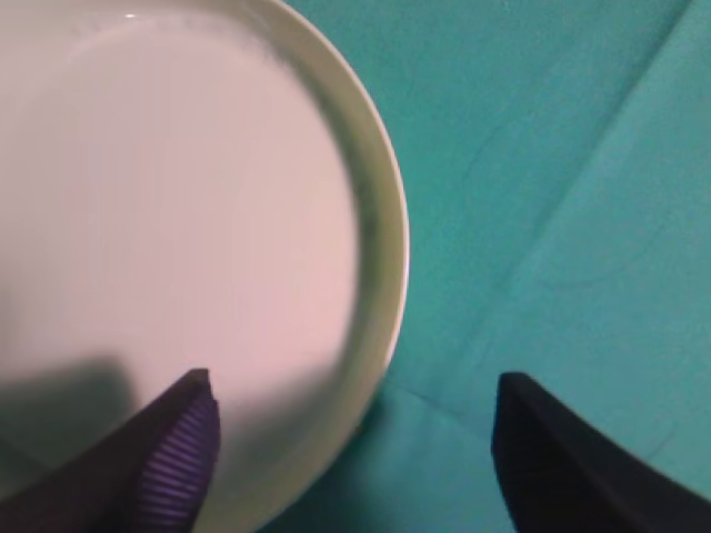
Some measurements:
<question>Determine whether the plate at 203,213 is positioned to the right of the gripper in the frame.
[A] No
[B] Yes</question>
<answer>[A]</answer>
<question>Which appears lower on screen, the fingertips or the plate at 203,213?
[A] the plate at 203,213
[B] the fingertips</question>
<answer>[B]</answer>
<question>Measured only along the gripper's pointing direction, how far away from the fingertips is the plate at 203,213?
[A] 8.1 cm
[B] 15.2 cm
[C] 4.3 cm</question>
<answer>[A]</answer>
